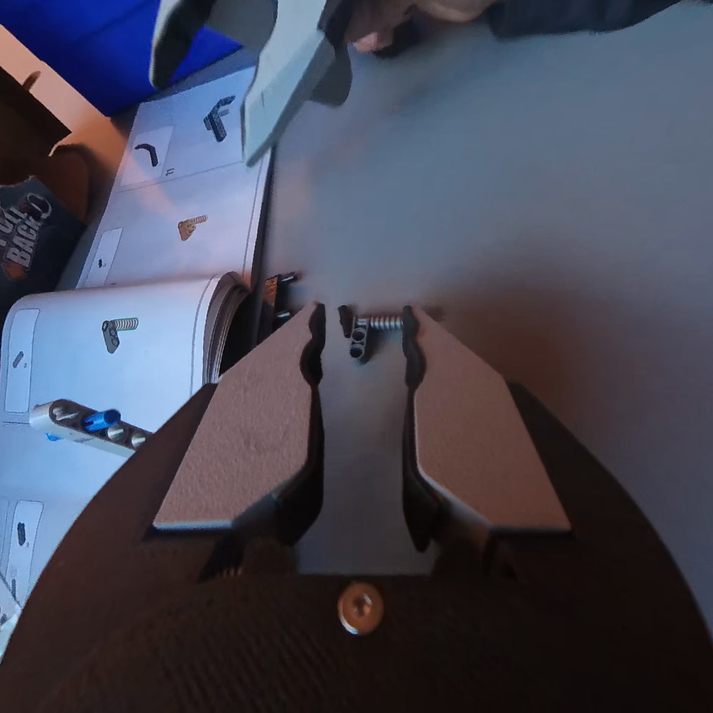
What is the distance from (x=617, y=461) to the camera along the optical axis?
13.4 cm

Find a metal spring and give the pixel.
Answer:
[384, 322]

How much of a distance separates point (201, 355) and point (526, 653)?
15.6 cm

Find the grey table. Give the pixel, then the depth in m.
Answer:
(550, 209), 0.174 m

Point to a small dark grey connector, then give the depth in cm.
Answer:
(360, 341), 17.2 cm

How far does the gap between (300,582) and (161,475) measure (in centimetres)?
3.6

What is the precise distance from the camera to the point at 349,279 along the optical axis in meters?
0.19

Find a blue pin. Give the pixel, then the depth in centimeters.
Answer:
[106,419], 10.7 centimeters

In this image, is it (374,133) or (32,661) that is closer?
(32,661)

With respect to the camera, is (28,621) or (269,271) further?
(269,271)

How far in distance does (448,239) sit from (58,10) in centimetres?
30.6

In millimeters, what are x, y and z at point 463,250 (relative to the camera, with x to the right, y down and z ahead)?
(52, -52, 180)

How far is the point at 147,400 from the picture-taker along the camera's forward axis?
0.579 ft

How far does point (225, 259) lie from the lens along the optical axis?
0.717 feet

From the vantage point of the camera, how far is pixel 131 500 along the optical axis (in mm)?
69

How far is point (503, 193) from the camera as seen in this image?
0.18 meters

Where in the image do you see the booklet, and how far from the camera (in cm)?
[110,357], 18.5 cm

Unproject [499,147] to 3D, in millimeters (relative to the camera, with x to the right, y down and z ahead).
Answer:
(76, -112, 195)

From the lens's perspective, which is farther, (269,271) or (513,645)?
(269,271)

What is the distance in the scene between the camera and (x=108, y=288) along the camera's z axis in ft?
0.66

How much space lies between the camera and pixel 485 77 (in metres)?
0.21

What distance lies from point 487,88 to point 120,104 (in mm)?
293
